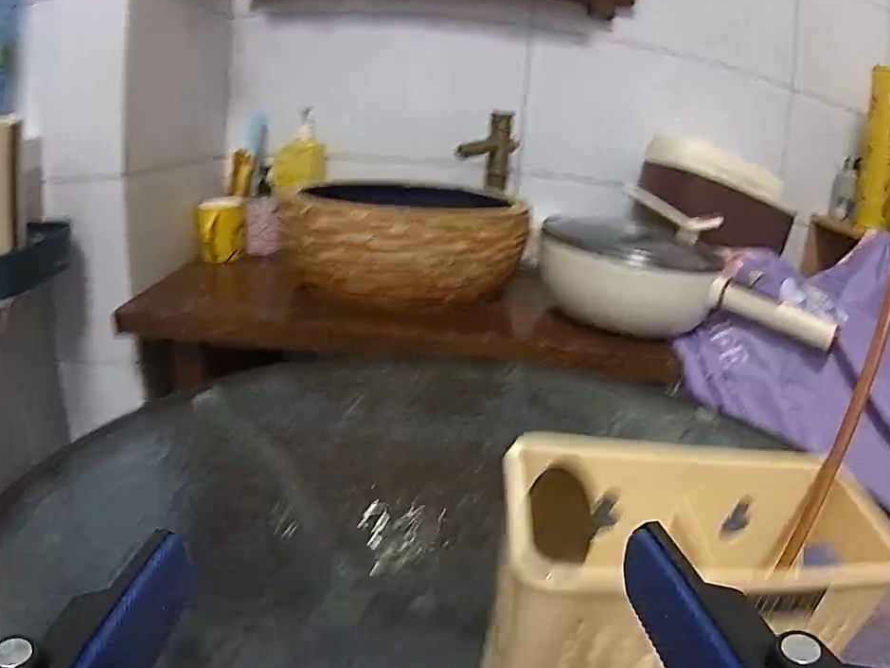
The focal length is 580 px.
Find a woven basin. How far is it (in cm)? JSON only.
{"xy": [386, 245], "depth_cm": 72.6}
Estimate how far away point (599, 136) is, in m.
1.044
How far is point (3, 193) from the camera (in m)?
0.551
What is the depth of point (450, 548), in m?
0.375
